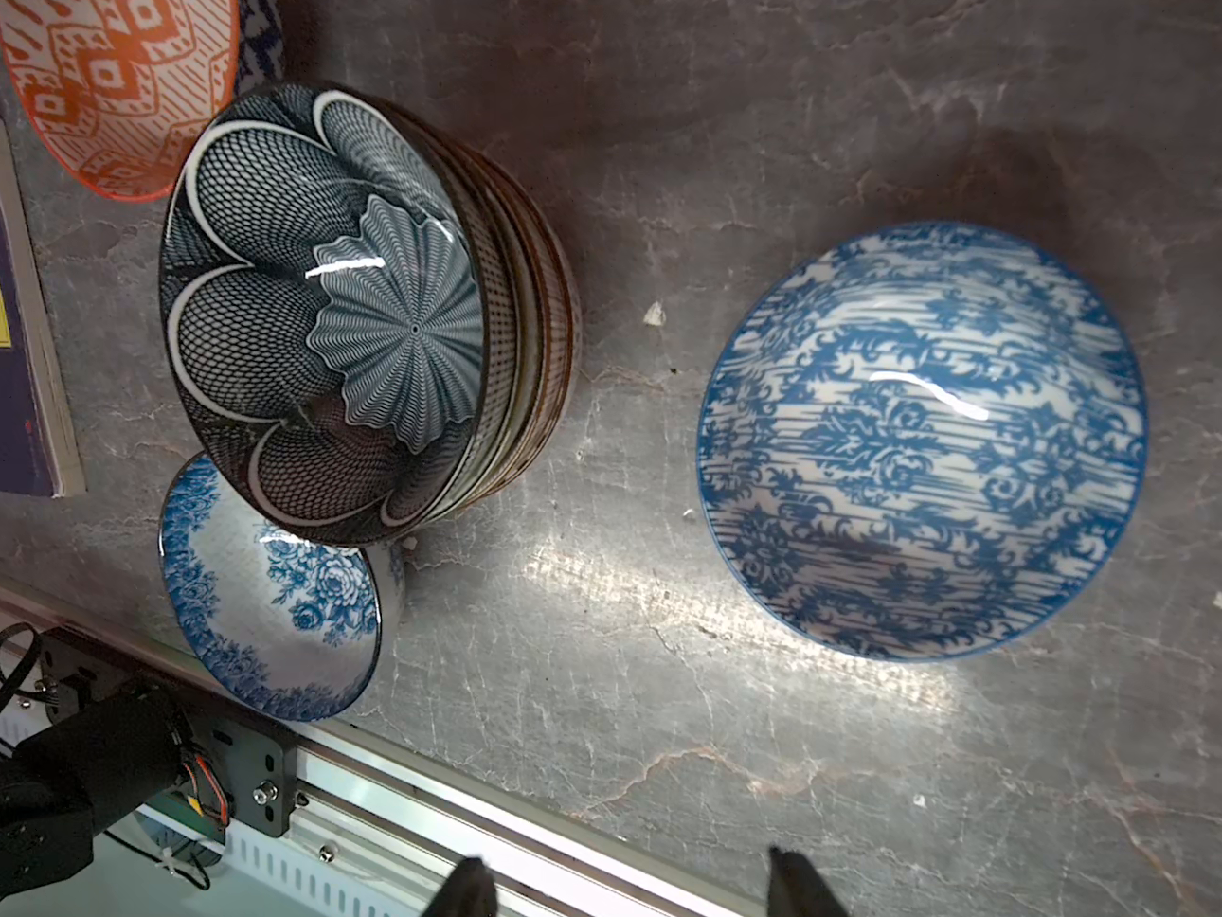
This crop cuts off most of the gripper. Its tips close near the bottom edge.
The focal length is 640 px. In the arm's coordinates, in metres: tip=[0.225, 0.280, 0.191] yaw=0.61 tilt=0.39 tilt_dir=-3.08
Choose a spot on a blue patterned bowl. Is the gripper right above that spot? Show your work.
Blue patterned bowl: at (921, 434)
Spot straight below the gripper: (752, 602)
Offset right in the image ≈ 0.048 m
Offset up in the image ≈ 0.047 m
Image right, in the arm's axes = (cos(yaw), sin(yaw)) = (cos(0.61), sin(0.61)) = (0.820, 0.573)
Image up, in the arm's axes = (-sin(yaw), cos(yaw)) = (-0.573, 0.820)
Move = offset right × image right + offset up × image up = 0.048 × (0.820, 0.573) + 0.047 × (-0.573, 0.820) = (0.012, 0.066) m
Target = tip + move = (0.225, 0.280) + (0.012, 0.066) = (0.237, 0.346) m
Length of the move = √(0.012² + 0.066²) = 0.067 m
Lined up (within 0.02 m)? 0.067 ≥ 0.02, so no
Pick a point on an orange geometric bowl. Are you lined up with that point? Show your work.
Orange geometric bowl: at (132, 55)
Spot straight below the gripper: (752, 602)
Offset right in the image ≈ -0.279 m
Offset up in the image ≈ 0.185 m
Image right, in the arm's axes = (cos(yaw), sin(yaw)) = (cos(0.61), sin(0.61)) = (0.820, 0.573)
Image up, in the arm's axes = (-sin(yaw), cos(yaw)) = (-0.573, 0.820)
Move = offset right × image right + offset up × image up = -0.279 × (0.820, 0.573) + 0.185 × (-0.573, 0.820) = (-0.335, -0.008) m
Target = tip + move = (0.225, 0.280) + (-0.335, -0.008) = (-0.110, 0.272) m
Length of the move = √((-0.335)² + (-0.008)²) = 0.335 m
Lined up (within 0.02 m)? 0.335 ≥ 0.02, so no
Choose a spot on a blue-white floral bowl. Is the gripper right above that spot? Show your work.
Blue-white floral bowl: at (289, 607)
Spot straight below the gripper: (752, 602)
Offset right in the image ≈ -0.236 m
Offset up in the image ≈ -0.046 m
Image right, in the arm's axes = (cos(yaw), sin(yaw)) = (cos(0.61), sin(0.61)) = (0.820, 0.573)
Image up, in the arm's axes = (-sin(yaw), cos(yaw)) = (-0.573, 0.820)
Move = offset right × image right + offset up × image up = -0.236 × (0.820, 0.573) + (-0.046) × (-0.573, 0.820) = (-0.167, -0.173) m
Target = tip + move = (0.225, 0.280) + (-0.167, -0.173) = (0.058, 0.107) m
Length of the move = √((-0.167)² + (-0.173)²) = 0.240 m
Lined up (within 0.02 m)? 0.240 ≥ 0.02, so no
